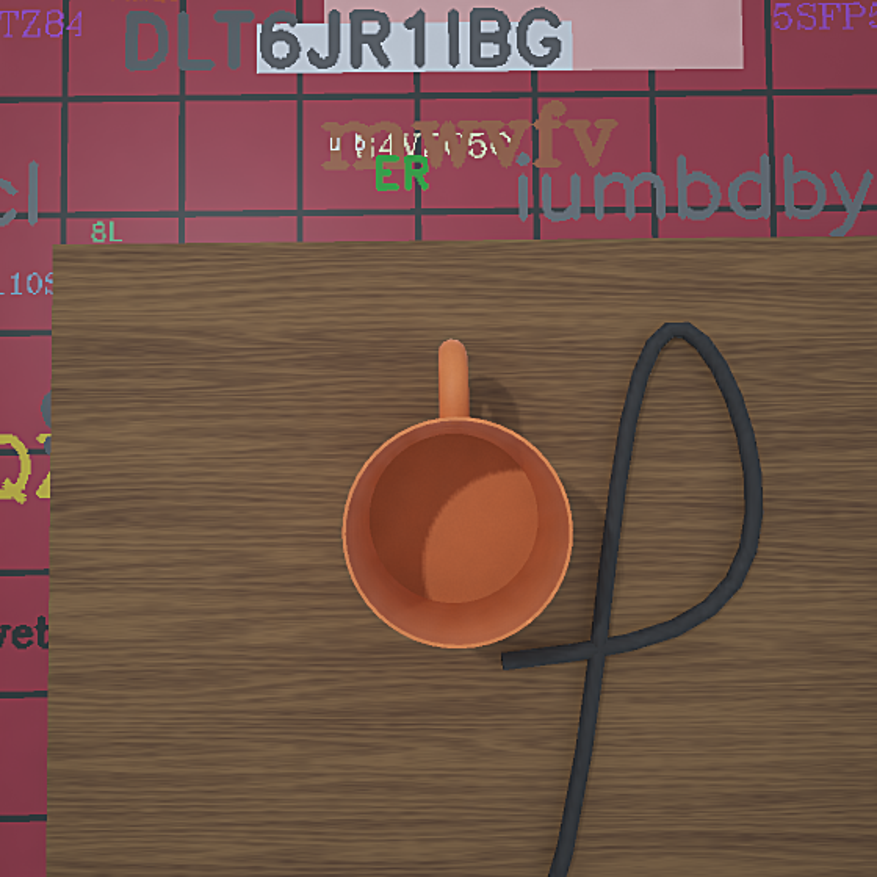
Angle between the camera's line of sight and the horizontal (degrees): 88
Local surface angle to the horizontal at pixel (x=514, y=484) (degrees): 0
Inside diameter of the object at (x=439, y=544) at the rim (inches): 2.8
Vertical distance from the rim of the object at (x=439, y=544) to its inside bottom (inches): 2.3
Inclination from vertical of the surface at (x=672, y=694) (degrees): 90
